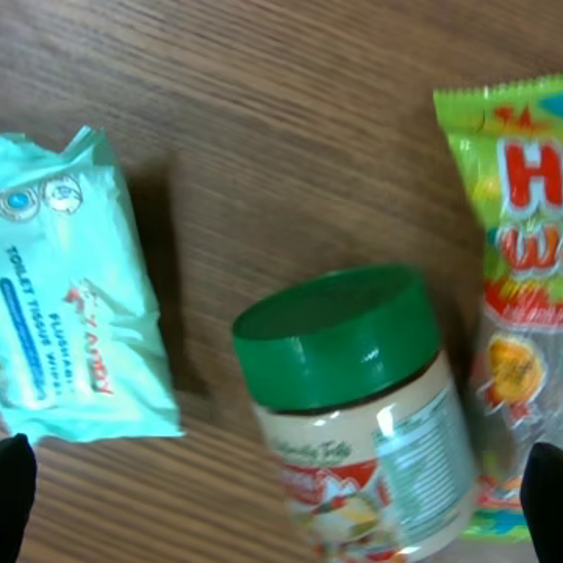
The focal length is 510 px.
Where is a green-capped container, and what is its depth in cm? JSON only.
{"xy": [337, 338], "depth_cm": 14.2}
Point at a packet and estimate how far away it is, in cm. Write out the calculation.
Pixel: (52, 294)
Edge pixels: (22, 135), (81, 442)
Size in the image = sqrt((81 - 22)^2 + (442 - 135)^2) = 313 px
Physical size: about 11.8 cm
Depth = focal length * physical size / size in the image = 510 * 11.8 / 313 = 19.2 cm
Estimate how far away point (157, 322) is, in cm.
19.8
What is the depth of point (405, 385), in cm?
14.6
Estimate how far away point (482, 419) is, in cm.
18.6
